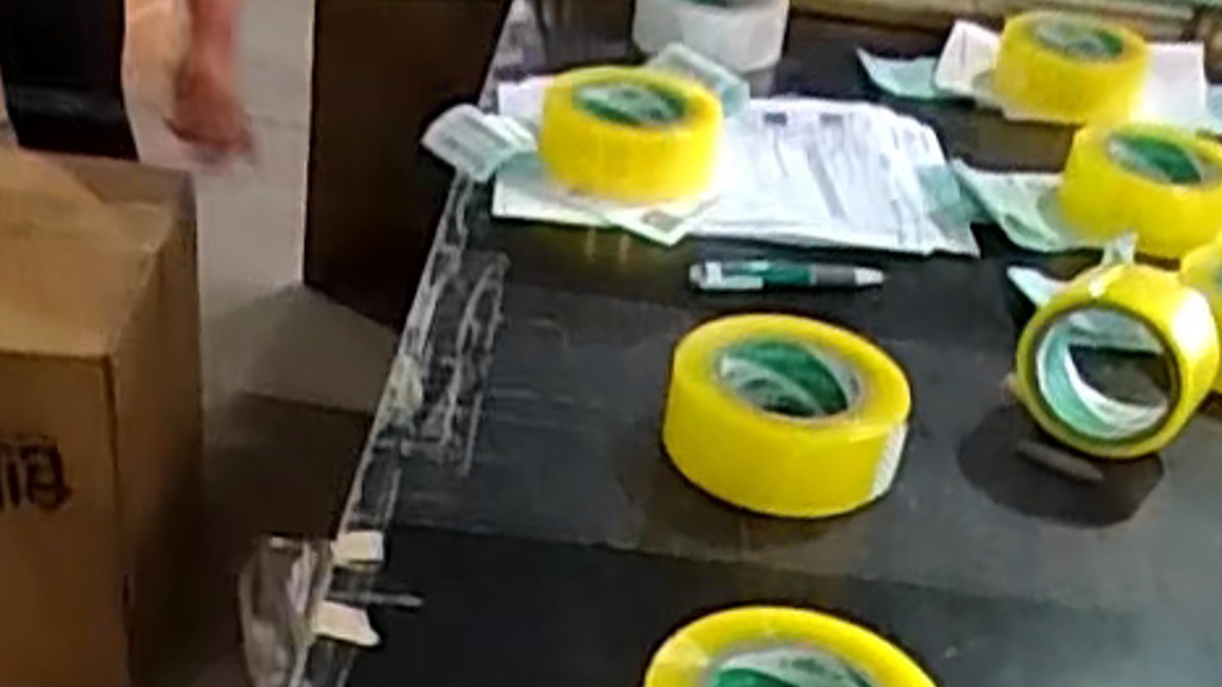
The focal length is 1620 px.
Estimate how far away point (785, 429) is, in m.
0.84
